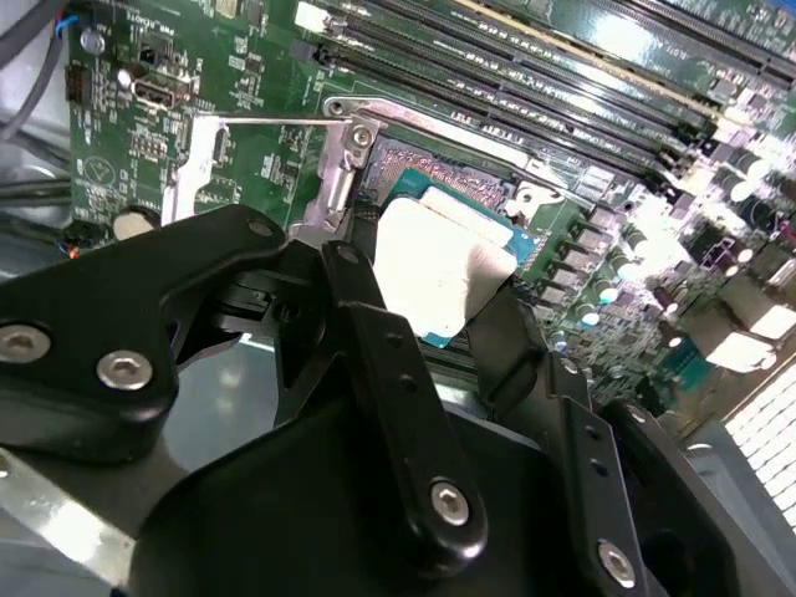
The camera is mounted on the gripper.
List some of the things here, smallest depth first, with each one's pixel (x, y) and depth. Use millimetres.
- black RAM slot: [694, 26]; 161 mm
- black RAM slot: [749, 64]; 165 mm
- black RAM slot: [371, 66]; 174 mm
- black RAM slot: [631, 107]; 180 mm
- cylindrical capacitor: [755, 168]; 186 mm
- black RAM slot: [633, 144]; 187 mm
- green motherboard: [646, 148]; 188 mm
- cylindrical capacitor: [736, 189]; 190 mm
- cylindrical capacitor: [760, 215]; 195 mm
- cylindrical capacitor: [741, 253]; 203 mm
- cylindrical capacitor: [637, 240]; 207 mm
- cylindrical capacitor: [725, 263]; 209 mm
- cylindrical capacitor: [622, 265]; 212 mm
- cylindrical capacitor: [606, 291]; 220 mm
- cylindrical capacitor: [668, 304]; 220 mm
- cylindrical capacitor: [587, 315]; 228 mm
- cylindrical capacitor: [671, 336]; 232 mm
- cylindrical capacitor: [559, 340]; 240 mm

